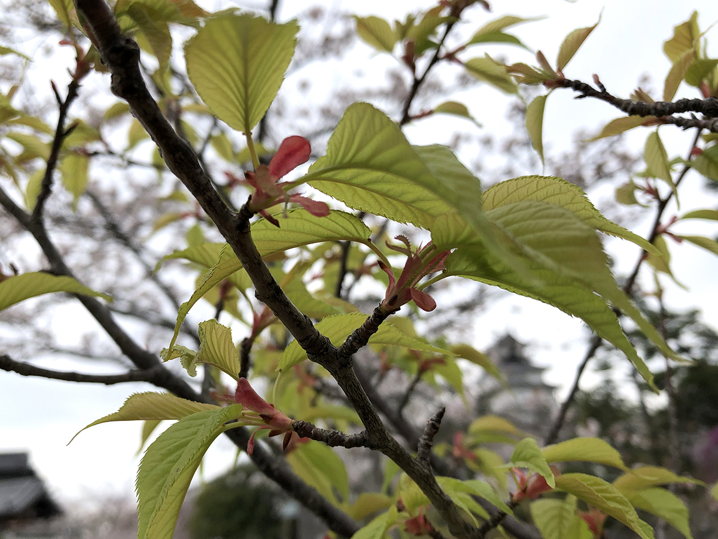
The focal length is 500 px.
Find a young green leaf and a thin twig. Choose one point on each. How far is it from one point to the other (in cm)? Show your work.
Young green leaf: pixel (269, 245), depth ≈ 16.4 cm
Thin twig: pixel (628, 291), depth ≈ 42.0 cm
Gap in the image plane ≈ 25.6 cm
Depth gap = 42.0 - 16.4 = 25.6 cm
Total distance = √(gap in the image plane² + depth gap²) = √(25.6² + 25.6²) = 36.2 cm
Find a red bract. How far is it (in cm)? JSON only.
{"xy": [273, 176], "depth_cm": 14.8}
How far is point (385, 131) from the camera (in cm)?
12.3
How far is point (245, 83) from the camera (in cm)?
13.7
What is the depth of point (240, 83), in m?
0.137
